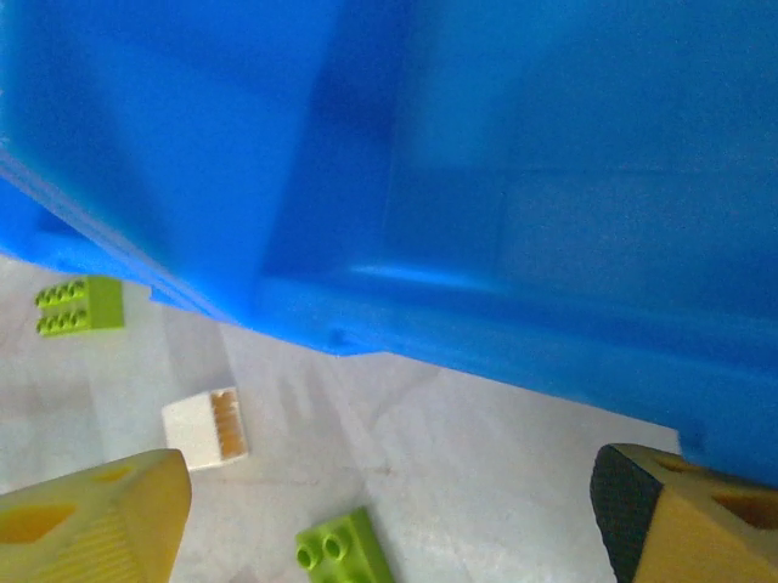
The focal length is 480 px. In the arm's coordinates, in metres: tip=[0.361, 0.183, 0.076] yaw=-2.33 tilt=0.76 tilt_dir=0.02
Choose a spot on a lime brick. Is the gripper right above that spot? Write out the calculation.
Lime brick: pixel (342, 553)
Going straight down, the gripper lands at: (506, 416)
Offset right in the image ≈ -0.056 m
Offset up in the image ≈ -0.052 m
Image right, in the arm's axes = (cos(yaw), sin(yaw)) = (cos(-2.33), sin(-2.33)) = (-0.688, -0.725)
Image up, in the arm's axes = (-sin(yaw), cos(yaw)) = (0.725, -0.688)
Move = offset right * image right + offset up * image up = -0.056 * (-0.688, -0.725) + (-0.052) * (0.725, -0.688) = (0.001, 0.076) m
New position = tip + move = (0.361, 0.183) + (0.001, 0.076) = (0.362, 0.259) m
Length of the move = sqrt(0.001^2 + 0.076^2) = 0.076 m
Lined up (within 0.02 m)? 0.076 >= 0.02, so no
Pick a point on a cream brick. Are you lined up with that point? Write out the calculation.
Cream brick: pixel (207, 428)
Going straight down, the gripper lands at: (506, 416)
Offset right in the image ≈ -0.128 m
Offset up in the image ≈ -0.016 m
Image right, in the arm's axes = (cos(yaw), sin(yaw)) = (cos(-2.33), sin(-2.33)) = (-0.688, -0.725)
Image up, in the arm's axes = (-sin(yaw), cos(yaw)) = (0.725, -0.688)
Move = offset right * image right + offset up * image up = -0.128 * (-0.688, -0.725) + (-0.016) * (0.725, -0.688) = (0.076, 0.104) m
New position = tip + move = (0.361, 0.183) + (0.076, 0.104) = (0.437, 0.287) m
Length of the move = sqrt(0.076^2 + 0.104^2) = 0.129 m
Lined up (within 0.02 m)? 0.129 >= 0.02, so no
